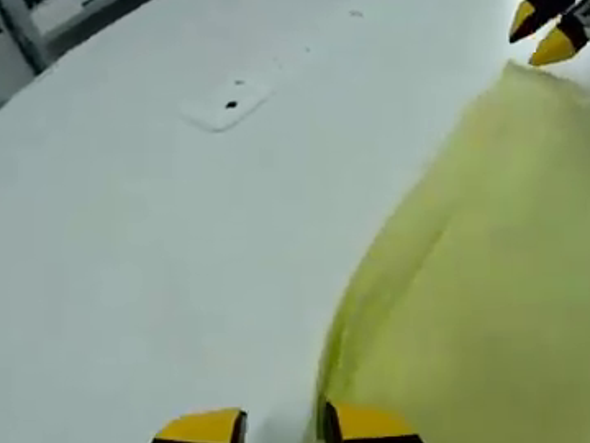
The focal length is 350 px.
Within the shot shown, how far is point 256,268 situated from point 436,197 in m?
0.109

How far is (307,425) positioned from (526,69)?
1.160 feet

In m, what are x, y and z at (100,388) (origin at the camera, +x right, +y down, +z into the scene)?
(-0.104, 0.088, 0.150)

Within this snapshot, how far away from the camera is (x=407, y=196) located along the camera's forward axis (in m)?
0.193

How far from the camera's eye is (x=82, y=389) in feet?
0.492

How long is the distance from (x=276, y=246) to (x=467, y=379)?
0.118m

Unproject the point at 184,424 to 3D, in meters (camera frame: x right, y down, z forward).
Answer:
(-0.033, 0.060, 0.088)

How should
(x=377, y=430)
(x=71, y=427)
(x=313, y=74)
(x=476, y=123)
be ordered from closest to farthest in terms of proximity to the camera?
1. (x=377, y=430)
2. (x=71, y=427)
3. (x=476, y=123)
4. (x=313, y=74)

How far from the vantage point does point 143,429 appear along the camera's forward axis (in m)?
0.135

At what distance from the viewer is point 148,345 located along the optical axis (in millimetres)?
163

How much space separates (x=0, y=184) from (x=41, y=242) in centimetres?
17.7

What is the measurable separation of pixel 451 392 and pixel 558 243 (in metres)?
0.108

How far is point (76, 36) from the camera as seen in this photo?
5.220 ft

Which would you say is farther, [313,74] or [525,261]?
[313,74]

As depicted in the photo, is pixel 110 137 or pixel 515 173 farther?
pixel 110 137

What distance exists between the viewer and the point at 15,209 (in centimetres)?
26.4

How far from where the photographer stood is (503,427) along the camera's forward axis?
107mm

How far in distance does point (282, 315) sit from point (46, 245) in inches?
7.88

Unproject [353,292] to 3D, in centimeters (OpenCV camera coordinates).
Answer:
(2.8, 3.4, 16.2)

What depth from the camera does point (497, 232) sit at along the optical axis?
0.166 metres

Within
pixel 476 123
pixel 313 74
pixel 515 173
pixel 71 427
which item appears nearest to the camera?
pixel 71 427

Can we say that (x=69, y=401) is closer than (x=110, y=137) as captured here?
Yes

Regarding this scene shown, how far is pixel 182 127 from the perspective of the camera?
27.5 centimetres
